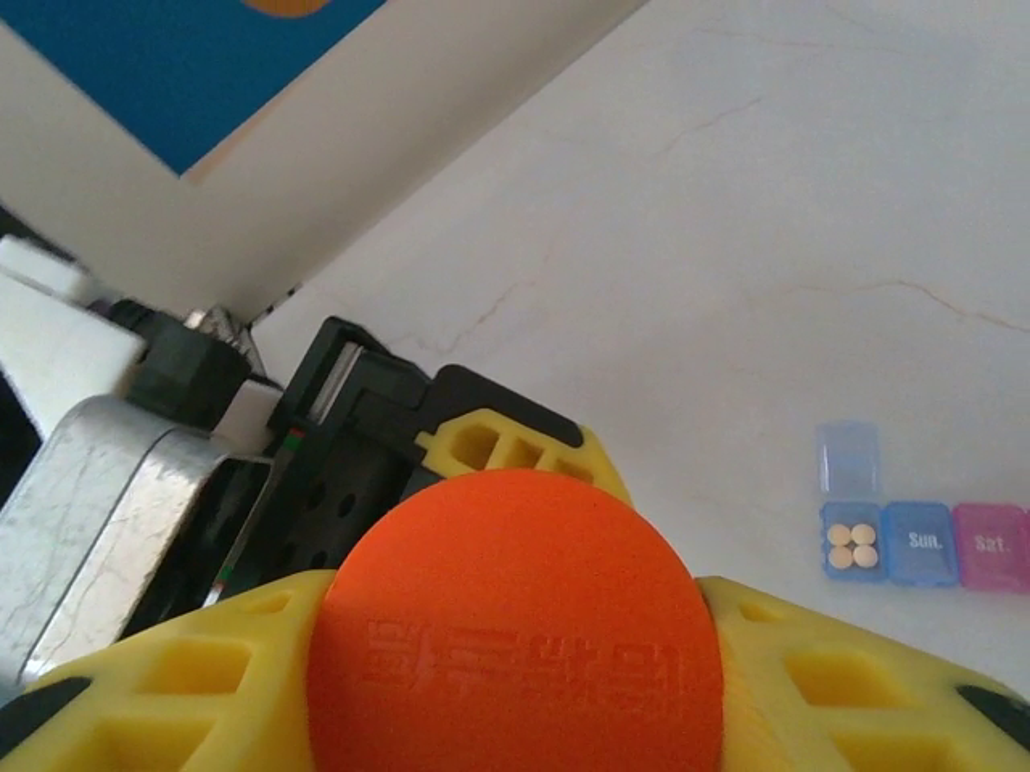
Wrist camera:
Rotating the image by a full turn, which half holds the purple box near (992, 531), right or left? right
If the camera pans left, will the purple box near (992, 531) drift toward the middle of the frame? no
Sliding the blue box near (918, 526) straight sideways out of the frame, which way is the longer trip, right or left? left
